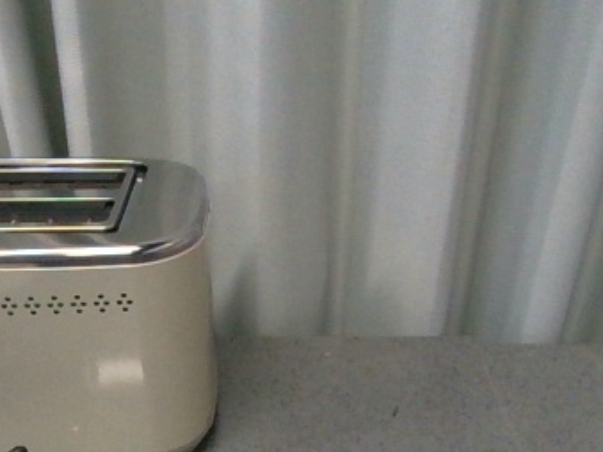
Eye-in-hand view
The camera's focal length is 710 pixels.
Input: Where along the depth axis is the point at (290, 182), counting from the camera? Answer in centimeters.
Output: 61.4 centimeters
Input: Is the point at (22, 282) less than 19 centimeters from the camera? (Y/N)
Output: N
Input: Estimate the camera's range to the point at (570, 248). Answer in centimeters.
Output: 62.8 centimeters
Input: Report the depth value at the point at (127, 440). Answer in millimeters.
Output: 450 millimeters
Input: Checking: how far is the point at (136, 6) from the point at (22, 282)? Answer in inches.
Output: 10.9 inches
